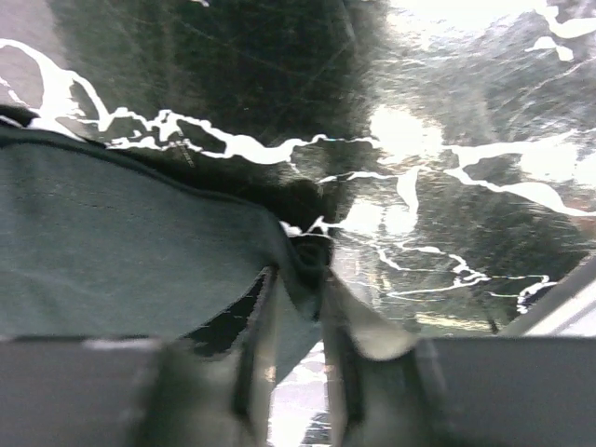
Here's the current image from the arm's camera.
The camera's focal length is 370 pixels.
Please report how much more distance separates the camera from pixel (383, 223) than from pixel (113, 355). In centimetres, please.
9.5 cm
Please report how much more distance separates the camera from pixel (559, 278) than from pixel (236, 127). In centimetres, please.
4.8 cm
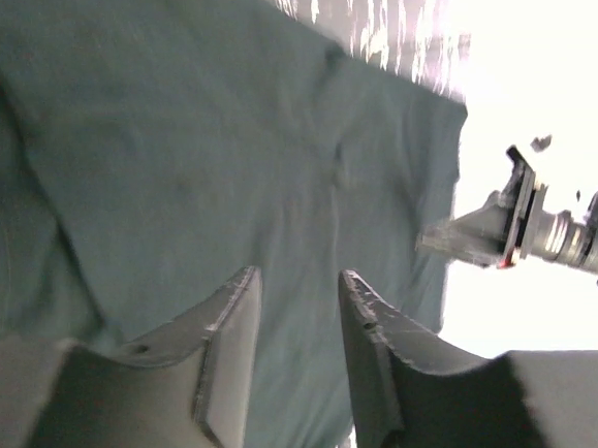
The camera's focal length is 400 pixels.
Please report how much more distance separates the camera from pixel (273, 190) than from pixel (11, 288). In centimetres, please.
12.7 cm
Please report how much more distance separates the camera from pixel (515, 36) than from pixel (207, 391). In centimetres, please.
64.1 cm
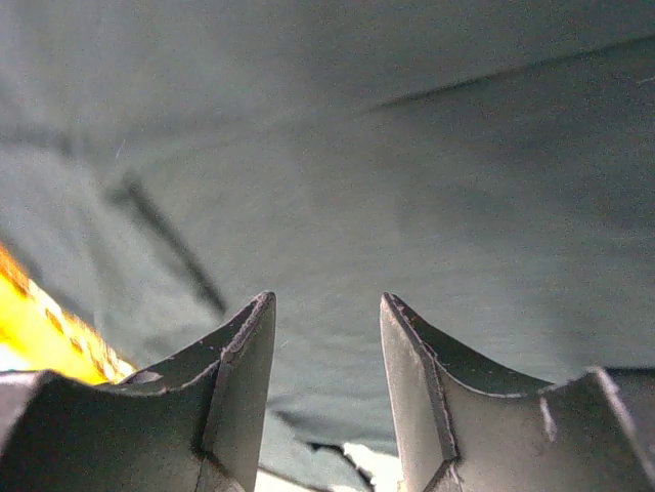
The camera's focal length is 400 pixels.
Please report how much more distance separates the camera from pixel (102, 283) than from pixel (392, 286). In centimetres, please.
15.9 cm
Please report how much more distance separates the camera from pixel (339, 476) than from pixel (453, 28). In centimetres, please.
31.8 cm
